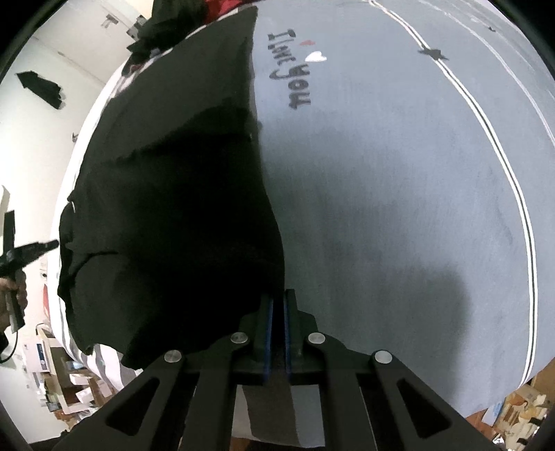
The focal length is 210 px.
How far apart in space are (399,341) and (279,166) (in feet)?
0.53

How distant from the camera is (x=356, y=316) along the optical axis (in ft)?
0.43

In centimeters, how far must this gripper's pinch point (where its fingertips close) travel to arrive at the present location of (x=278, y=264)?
2.5

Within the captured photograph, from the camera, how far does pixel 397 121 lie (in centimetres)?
14.1

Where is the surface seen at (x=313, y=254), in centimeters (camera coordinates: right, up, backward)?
(2.5, -1.2, -14.7)

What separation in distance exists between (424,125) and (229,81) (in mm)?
214

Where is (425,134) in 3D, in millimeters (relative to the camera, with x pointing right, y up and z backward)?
(125, 87, -131)

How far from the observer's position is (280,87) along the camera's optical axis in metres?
0.18

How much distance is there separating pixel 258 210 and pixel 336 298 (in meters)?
0.09

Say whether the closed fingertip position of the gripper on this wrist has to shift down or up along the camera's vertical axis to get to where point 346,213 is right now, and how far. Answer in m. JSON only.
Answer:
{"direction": "up", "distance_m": 0.054}

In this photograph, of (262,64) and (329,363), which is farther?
(262,64)

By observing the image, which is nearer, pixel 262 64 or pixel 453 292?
pixel 453 292

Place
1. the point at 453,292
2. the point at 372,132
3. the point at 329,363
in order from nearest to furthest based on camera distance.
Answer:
the point at 329,363
the point at 453,292
the point at 372,132

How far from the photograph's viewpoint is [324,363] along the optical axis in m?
0.07

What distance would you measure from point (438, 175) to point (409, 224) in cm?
5.1

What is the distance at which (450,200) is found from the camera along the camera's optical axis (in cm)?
11.9

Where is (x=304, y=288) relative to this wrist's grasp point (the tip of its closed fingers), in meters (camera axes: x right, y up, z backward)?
(0.018, 0.001, -0.016)

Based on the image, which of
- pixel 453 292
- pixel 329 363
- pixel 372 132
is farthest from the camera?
pixel 372 132

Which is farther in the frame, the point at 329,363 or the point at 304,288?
the point at 304,288

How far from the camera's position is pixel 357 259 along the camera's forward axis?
13.7 cm

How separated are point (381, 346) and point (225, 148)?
0.20 meters

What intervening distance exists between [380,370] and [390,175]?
13.2 cm

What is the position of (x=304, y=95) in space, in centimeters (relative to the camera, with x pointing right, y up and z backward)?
(2.6, 13.6, -17.1)

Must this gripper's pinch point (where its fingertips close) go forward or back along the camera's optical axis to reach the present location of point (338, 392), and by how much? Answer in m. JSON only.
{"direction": "back", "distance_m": 0.077}

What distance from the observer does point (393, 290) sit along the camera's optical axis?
12.5cm

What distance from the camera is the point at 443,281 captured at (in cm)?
11.3

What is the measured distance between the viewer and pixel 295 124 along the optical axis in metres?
0.17
